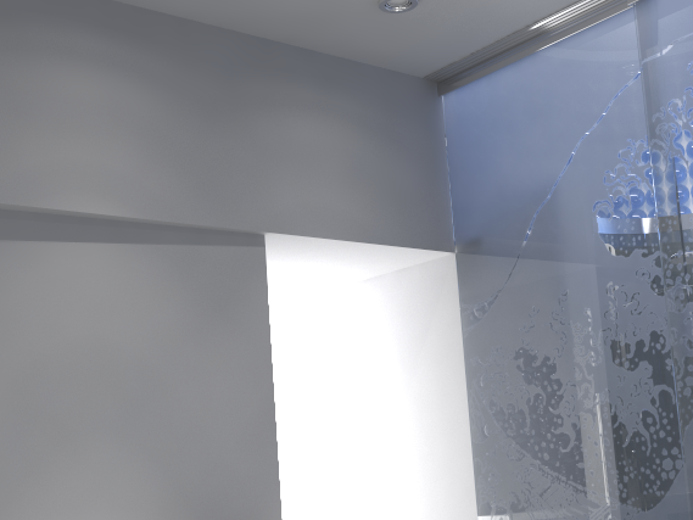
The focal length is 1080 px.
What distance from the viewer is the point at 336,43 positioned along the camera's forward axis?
422 centimetres

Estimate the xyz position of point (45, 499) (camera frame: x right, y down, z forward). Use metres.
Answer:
(-0.92, 0.74, 3.28)

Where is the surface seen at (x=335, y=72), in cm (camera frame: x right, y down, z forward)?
(-4, -74, 433)

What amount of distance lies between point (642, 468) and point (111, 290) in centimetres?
191

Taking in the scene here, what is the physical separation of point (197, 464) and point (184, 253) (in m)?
0.73

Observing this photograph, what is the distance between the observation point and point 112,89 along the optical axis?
3.66 meters

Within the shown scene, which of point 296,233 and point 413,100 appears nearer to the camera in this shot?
point 296,233

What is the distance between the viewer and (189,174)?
149 inches

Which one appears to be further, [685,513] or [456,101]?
[456,101]

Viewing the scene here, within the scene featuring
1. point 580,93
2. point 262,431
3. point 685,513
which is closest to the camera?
point 685,513

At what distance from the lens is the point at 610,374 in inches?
151

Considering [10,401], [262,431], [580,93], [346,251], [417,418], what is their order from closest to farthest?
[10,401], [262,431], [580,93], [346,251], [417,418]

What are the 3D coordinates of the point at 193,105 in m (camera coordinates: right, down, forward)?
(-0.54, -0.54, 3.86)

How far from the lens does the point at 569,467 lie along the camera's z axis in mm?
3963

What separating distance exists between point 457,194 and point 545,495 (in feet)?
4.28

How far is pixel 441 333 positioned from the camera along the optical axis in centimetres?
460

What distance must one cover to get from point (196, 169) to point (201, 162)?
0.04m

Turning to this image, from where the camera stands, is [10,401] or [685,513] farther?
[685,513]

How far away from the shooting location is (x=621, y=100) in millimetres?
3908

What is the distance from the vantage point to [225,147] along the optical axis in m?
3.91

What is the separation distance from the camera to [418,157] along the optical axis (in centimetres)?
454

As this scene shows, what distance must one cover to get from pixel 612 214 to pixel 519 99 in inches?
26.7

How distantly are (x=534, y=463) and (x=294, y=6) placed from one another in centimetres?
191
